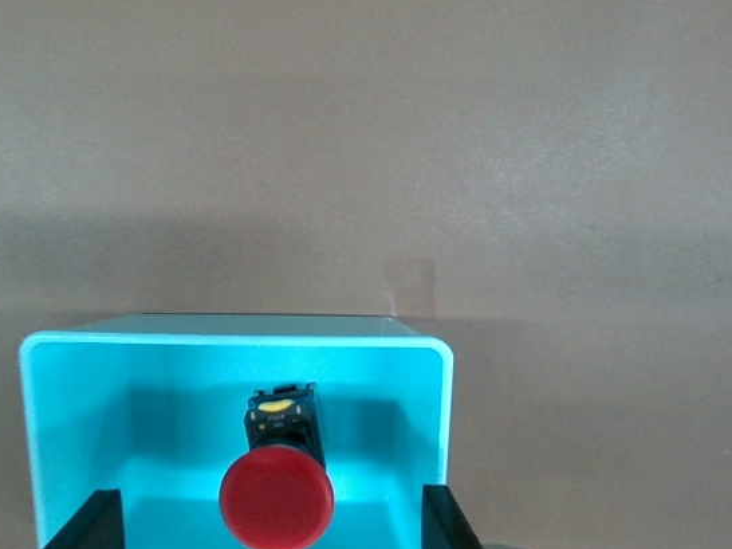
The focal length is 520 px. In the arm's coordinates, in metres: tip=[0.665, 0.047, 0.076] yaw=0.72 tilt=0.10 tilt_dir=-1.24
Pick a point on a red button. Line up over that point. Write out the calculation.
Red button: pixel (275, 497)
Where the gripper would land: (275, 494)
Gap right in the image ~ 0.000 m
Gap up in the image ~ -0.001 m
Image right, in the arm's axes = (cos(yaw), sin(yaw)) = (cos(0.72), sin(0.72)) = (0.752, 0.659)
Image up, in the arm's axes = (-sin(yaw), cos(yaw)) = (-0.659, 0.752)
Move = gap right * image right + gap up * image up = 0.000 * (0.752, 0.659) + (-0.001) * (-0.659, 0.752) = (0.001, -0.001) m
New position = tip + move = (0.665, 0.047) + (0.001, -0.001) = (0.666, 0.046) m
Length of the move = sqrt(0.001**2 + (-0.001)**2) = 0.001 m
Lined up before moving (within 0.02 m)? 0.001 < 0.02, so yes
